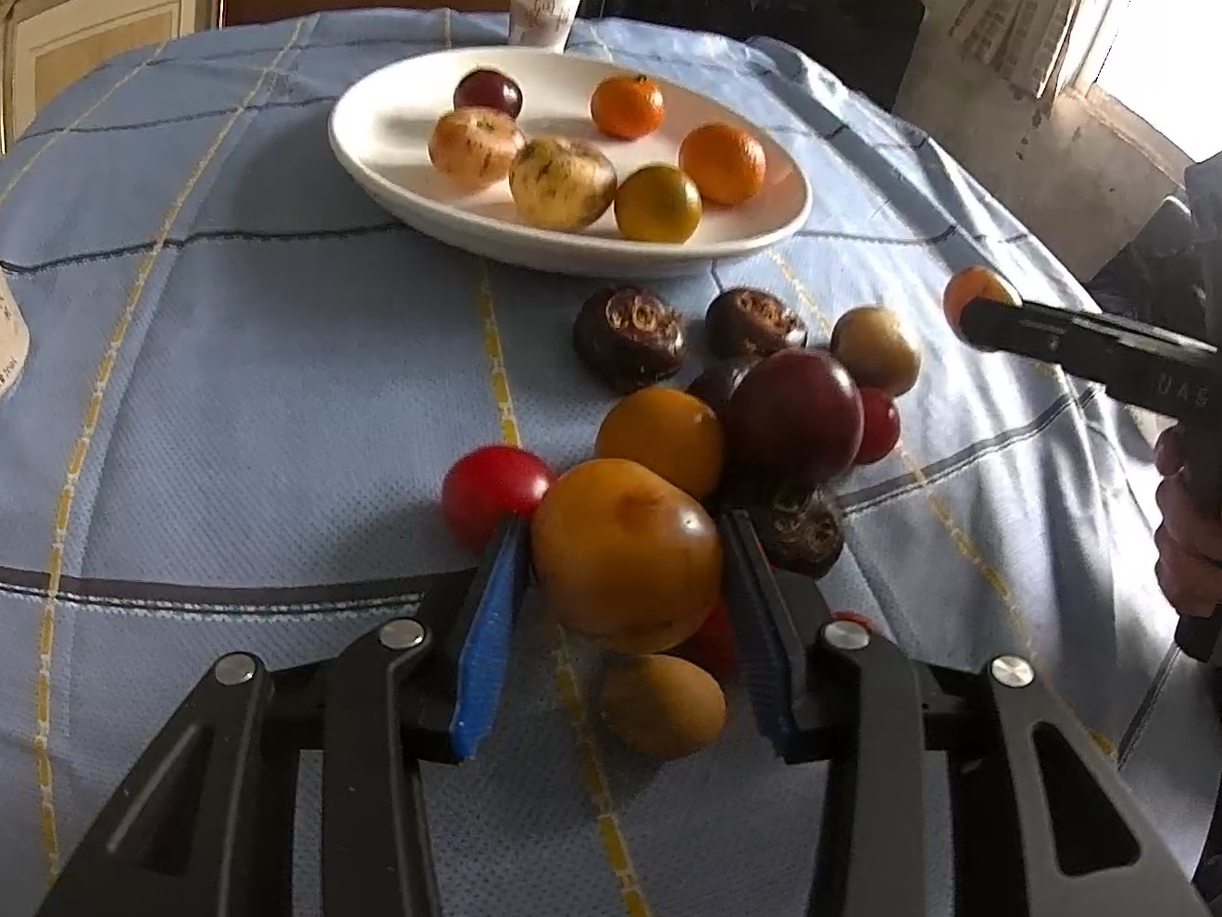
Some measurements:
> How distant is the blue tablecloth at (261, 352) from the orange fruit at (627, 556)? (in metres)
Approximately 0.16 m.
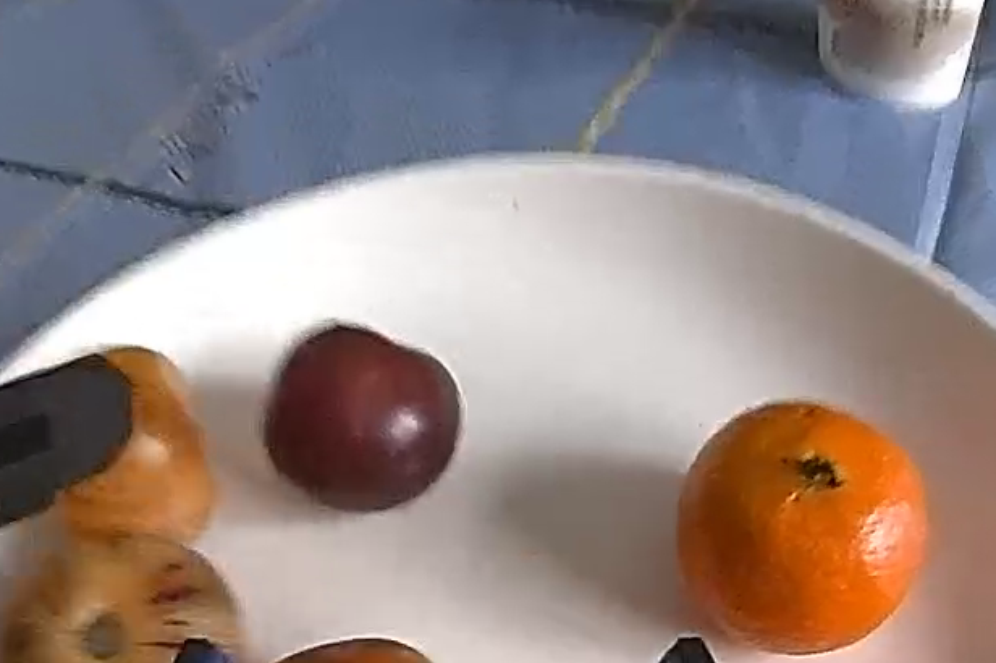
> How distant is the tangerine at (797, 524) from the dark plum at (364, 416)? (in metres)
Approximately 0.08 m.
